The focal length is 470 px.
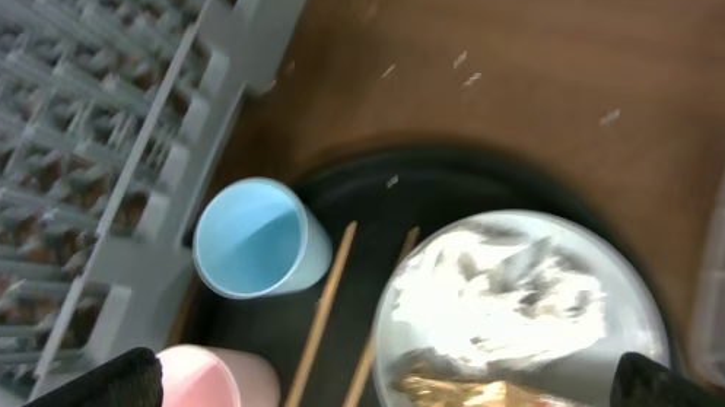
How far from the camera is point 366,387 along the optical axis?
0.347m

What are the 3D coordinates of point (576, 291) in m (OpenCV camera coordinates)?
(0.149, 0.061, 0.322)

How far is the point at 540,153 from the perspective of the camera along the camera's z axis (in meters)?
0.359

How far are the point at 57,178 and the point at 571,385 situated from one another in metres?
0.473

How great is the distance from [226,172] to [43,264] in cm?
19.2

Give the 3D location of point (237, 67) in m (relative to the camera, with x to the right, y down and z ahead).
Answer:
(-0.101, -0.110, 0.388)

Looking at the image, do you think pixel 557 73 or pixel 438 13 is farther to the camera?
pixel 438 13

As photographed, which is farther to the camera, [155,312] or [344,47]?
[344,47]

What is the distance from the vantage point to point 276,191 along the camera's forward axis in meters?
0.310

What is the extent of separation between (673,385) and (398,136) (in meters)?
0.329

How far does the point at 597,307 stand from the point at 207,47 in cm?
33.7

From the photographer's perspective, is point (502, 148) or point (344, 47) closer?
point (502, 148)

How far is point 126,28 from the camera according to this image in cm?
47.2

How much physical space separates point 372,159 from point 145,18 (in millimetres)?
278

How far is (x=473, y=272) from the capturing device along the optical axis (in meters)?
0.343

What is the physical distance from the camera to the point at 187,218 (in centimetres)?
38.0

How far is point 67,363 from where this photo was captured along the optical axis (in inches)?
12.75

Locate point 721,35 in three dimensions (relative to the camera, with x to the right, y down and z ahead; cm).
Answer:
(27.5, -12.9, 34.6)

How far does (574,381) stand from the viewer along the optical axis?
310 mm

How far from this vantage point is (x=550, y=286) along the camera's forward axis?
1.074 ft

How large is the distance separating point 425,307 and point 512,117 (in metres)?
0.164
